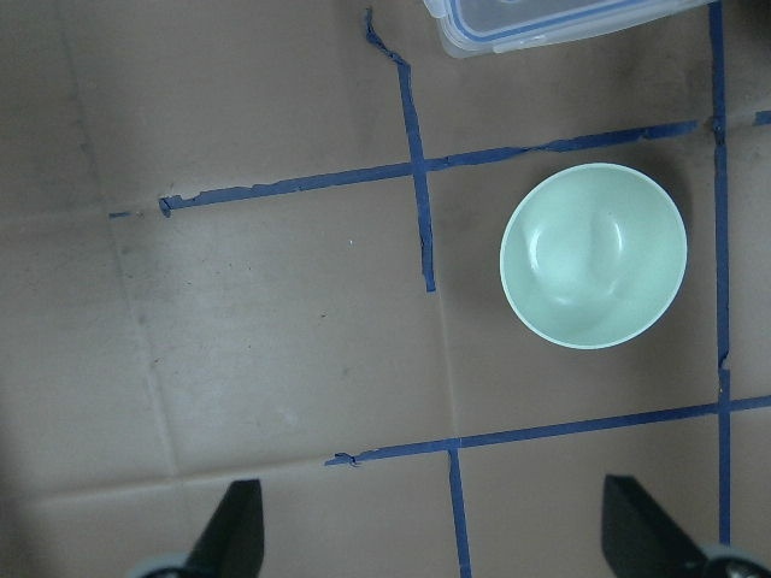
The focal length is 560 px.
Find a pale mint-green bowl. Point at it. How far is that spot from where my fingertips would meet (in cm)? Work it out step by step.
Where the fingertips would meet: pixel (430, 494), depth ≈ 16.0 cm
Pale mint-green bowl: pixel (595, 246), depth ≈ 45.1 cm
Forward = object depth - fingertip depth = 45.1 - 16.0 = 29.1 cm
Right of the fingertips ≈ 15.3 cm
Down from the fingertips ≈ -9.2 cm
Straight-line distance = √(forward² + right² + down²) = √(29.1² + 15.3² + (-9.2)²) = 34.1 cm
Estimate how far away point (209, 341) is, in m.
0.468
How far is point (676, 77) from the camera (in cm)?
42.9
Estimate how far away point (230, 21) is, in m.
0.419
